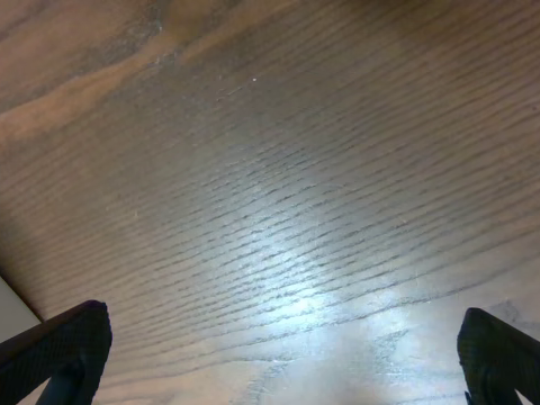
From the viewpoint of this photo, the surface at (408, 105) is 16.2 cm away.
Between the surface at (503, 156) and the surface at (1, 186), the nearer to the camera turns out to be the surface at (503, 156).
The picture puts the surface at (237, 200) at a depth of 19.1 cm.
The surface at (35, 383) has a depth from the camera of 6.6 cm.
The distance from the surface at (408, 105) to the surface at (35, 383) is 16.1 cm.
The depth of the surface at (324, 128) is 17.1 cm.
Measured in 3D, the distance from the surface at (1, 186) to the surface at (237, 200) is 13.5 cm.
